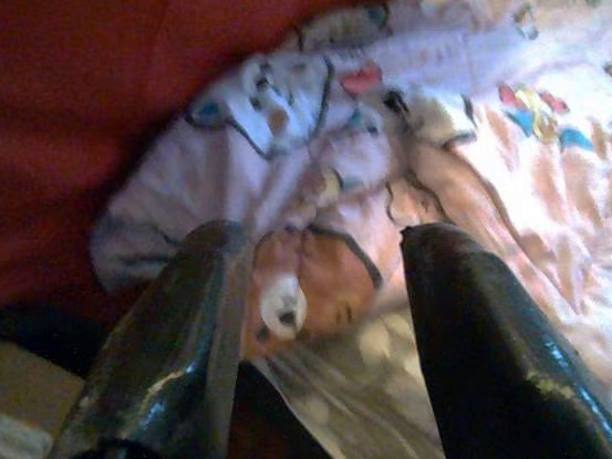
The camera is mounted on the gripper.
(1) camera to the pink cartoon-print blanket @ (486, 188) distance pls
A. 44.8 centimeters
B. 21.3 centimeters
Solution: A
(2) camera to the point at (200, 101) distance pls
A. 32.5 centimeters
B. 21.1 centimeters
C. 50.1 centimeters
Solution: C
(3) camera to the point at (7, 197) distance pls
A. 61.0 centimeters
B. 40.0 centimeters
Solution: B
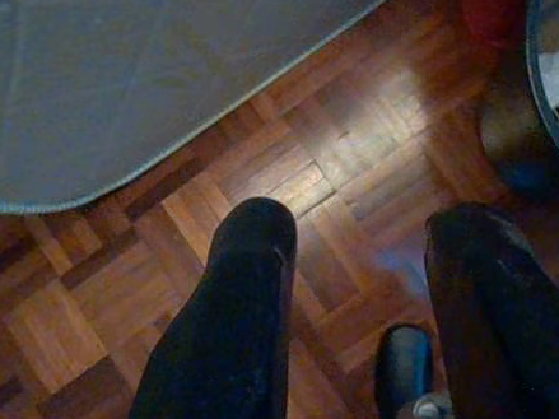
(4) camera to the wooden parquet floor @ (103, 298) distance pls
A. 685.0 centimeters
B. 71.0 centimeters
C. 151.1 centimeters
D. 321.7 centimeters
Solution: B
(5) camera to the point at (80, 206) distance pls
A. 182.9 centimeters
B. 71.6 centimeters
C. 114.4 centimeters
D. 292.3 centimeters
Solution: B
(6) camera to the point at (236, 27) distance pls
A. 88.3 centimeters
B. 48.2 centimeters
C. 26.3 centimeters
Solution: B
